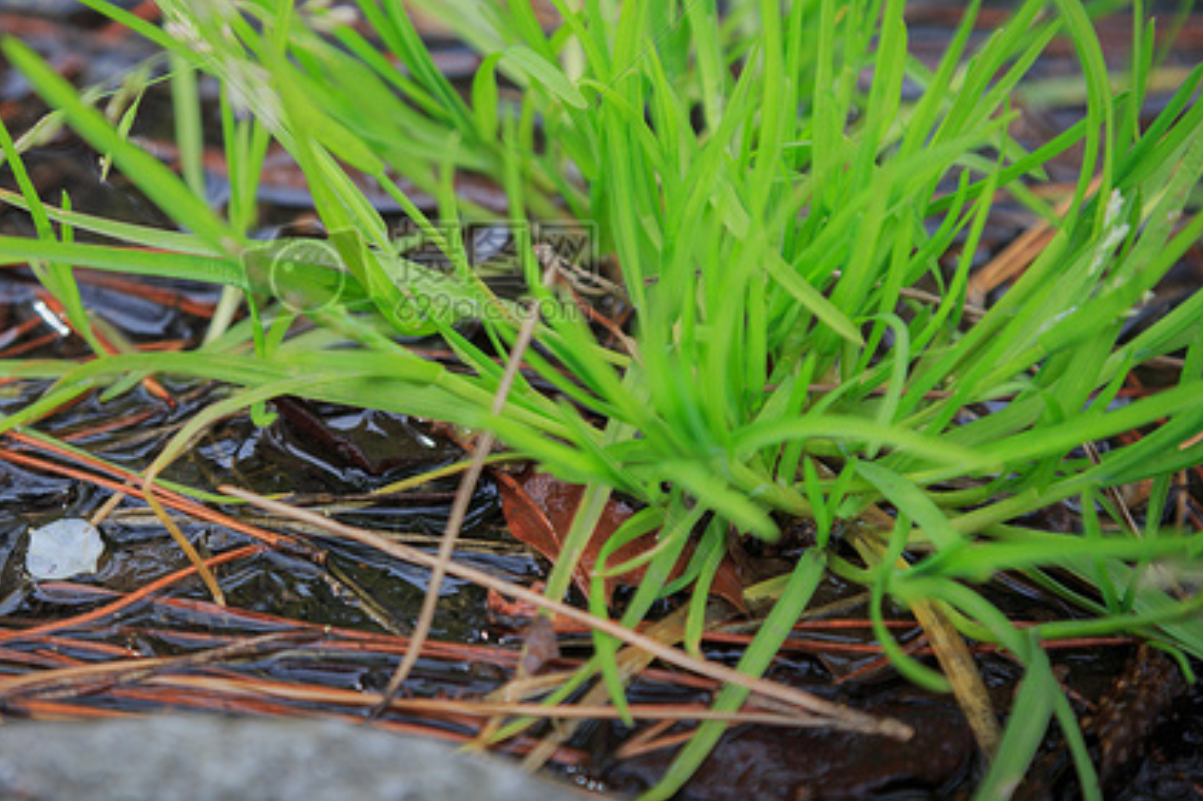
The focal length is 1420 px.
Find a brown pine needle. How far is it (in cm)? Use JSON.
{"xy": [608, 628], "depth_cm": 19.6}
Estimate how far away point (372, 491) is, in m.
0.231
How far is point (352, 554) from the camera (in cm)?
22.3
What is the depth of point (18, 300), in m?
0.279
